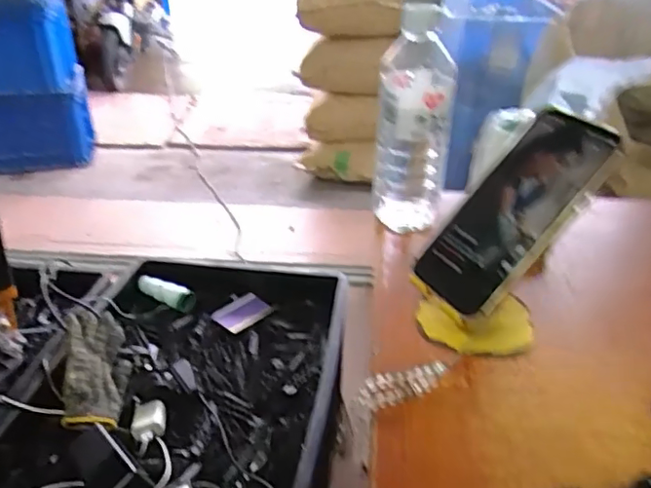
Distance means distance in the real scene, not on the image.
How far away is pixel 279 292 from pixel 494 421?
706 mm

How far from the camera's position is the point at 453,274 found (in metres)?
0.426

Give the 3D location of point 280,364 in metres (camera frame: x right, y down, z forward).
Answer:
(-0.073, 0.195, 0.905)

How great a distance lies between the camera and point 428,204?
23.10 inches

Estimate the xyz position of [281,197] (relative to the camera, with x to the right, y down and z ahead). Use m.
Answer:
(-0.161, -0.170, 2.065)

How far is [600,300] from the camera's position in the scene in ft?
1.683

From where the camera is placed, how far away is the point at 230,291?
1.070m

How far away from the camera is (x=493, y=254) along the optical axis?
0.417m

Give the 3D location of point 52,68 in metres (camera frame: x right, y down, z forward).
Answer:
(-1.031, -0.661, 2.161)

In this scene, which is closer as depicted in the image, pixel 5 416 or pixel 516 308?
pixel 516 308

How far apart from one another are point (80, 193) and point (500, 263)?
6.660 ft

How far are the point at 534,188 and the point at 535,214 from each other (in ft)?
0.074

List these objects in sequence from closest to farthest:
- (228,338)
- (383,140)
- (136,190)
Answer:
1. (383,140)
2. (228,338)
3. (136,190)

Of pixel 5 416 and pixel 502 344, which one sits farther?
pixel 5 416

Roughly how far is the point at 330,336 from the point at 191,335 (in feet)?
0.803

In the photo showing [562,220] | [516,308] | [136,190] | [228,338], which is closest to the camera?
[562,220]

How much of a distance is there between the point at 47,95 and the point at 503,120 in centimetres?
208.7

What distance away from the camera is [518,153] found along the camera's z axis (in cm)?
43.8

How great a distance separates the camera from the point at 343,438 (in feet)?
3.540

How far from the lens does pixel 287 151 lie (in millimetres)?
2450

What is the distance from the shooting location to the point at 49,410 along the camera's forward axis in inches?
30.52

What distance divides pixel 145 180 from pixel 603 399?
79.53 inches
